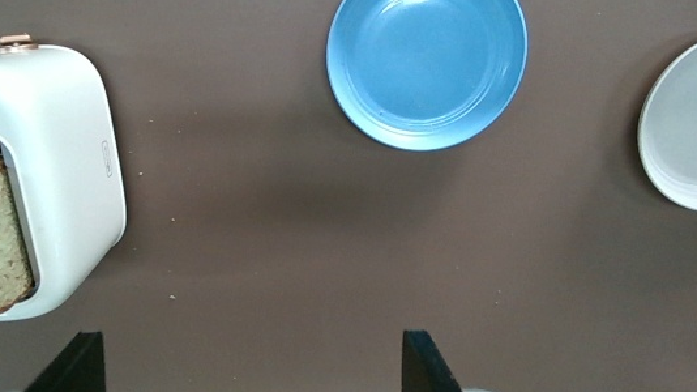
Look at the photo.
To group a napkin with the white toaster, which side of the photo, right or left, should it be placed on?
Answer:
left
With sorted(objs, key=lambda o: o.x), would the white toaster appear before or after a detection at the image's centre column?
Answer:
before
